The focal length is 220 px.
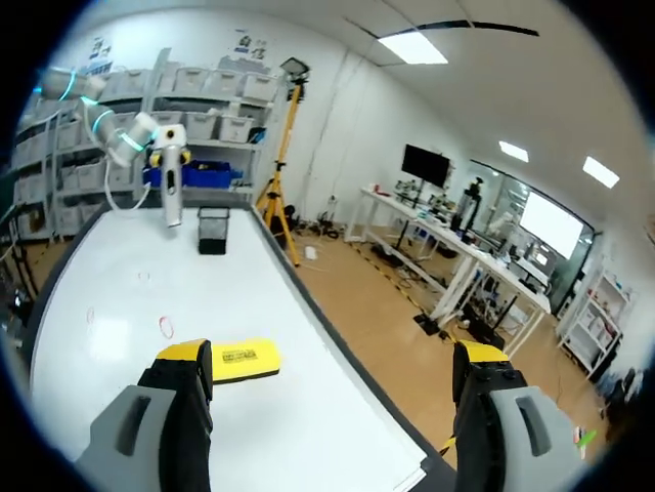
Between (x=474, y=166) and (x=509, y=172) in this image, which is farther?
(x=474, y=166)

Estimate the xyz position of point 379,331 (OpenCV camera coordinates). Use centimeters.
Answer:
(34.8, 60.5, 151.6)

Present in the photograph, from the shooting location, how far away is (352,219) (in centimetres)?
272.2

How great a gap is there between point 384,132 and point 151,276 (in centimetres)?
342.5

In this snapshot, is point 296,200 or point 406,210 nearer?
point 406,210

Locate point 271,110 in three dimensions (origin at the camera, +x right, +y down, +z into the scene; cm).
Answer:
(-55.4, -127.4, 160.4)

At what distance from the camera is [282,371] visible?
0.875ft

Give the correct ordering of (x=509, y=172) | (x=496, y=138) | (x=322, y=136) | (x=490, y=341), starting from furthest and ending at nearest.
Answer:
(x=509, y=172), (x=496, y=138), (x=322, y=136), (x=490, y=341)

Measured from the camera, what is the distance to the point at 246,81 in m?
1.272

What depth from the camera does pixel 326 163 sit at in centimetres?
271.8

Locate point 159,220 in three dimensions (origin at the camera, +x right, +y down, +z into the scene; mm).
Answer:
(-535, -92, 503)

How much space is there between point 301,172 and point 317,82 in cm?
121.8

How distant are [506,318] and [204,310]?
2903 mm

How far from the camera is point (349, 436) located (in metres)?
0.198

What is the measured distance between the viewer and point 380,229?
3.768 m

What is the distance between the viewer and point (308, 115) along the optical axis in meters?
2.250

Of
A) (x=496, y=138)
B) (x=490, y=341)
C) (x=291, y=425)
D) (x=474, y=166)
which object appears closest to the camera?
(x=291, y=425)

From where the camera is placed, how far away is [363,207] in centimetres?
336.9

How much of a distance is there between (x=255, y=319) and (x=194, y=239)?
313 mm

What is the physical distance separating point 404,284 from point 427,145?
2.919 metres

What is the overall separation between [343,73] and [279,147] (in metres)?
1.361

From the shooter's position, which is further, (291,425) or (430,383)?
(430,383)

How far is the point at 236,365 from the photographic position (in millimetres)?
228
